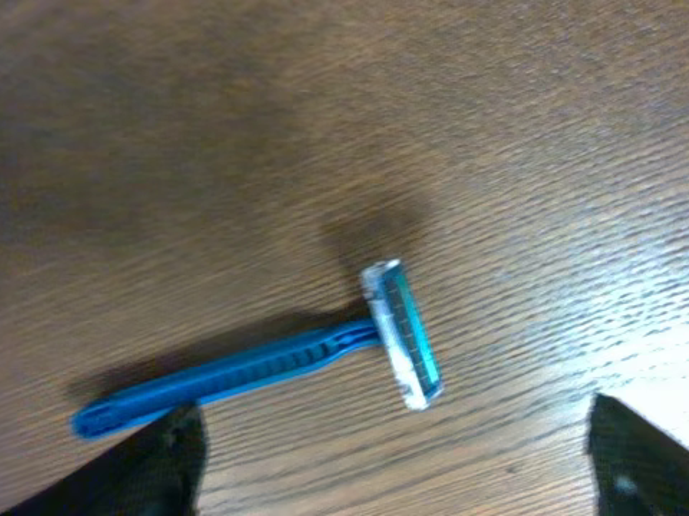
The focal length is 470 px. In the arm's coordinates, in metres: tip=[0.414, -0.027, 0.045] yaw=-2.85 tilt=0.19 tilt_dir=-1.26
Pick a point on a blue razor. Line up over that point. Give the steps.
Blue razor: at (296, 356)
Going straight down, the gripper lands at: (381, 350)
Gap right in the image ≈ -0.025 m
Gap up in the image ≈ -0.006 m
Image right, in the arm's axes = (cos(yaw), sin(yaw)) = (cos(-2.85), sin(-2.85)) = (-0.958, -0.287)
Image up, in the arm's axes = (-sin(yaw), cos(yaw)) = (0.287, -0.958)
Move = gap right × image right + gap up × image up = -0.025 × (-0.958, -0.287) + (-0.006) × (0.287, -0.958) = (0.022, 0.013) m
Goal = tip + move = (0.414, -0.027) + (0.022, 0.013) = (0.436, -0.014) m
Length of the move = √(0.022² + 0.013²) = 0.026 m
Lined up already (within 0.02 m)? 0.026 ≥ 0.02, so no
